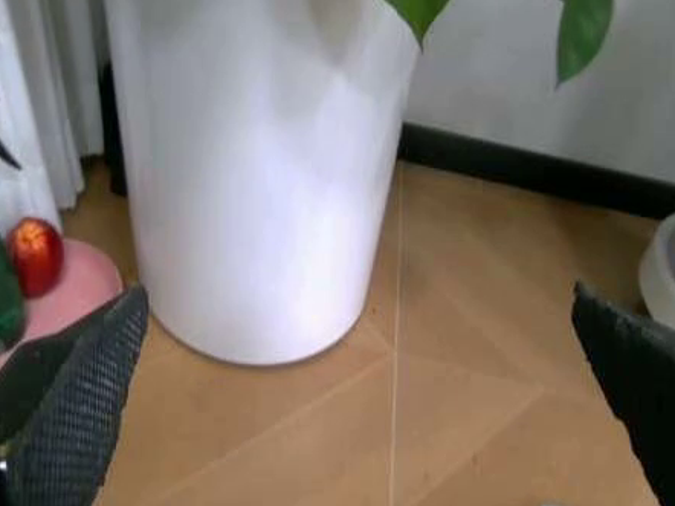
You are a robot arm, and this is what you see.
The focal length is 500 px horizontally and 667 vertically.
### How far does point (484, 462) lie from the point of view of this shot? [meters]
around 0.602 meters

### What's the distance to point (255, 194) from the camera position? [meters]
around 0.519 meters

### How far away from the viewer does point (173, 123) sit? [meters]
around 0.504 meters

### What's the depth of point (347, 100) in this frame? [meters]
around 0.505 meters

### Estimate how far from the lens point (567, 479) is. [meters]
around 0.606 meters

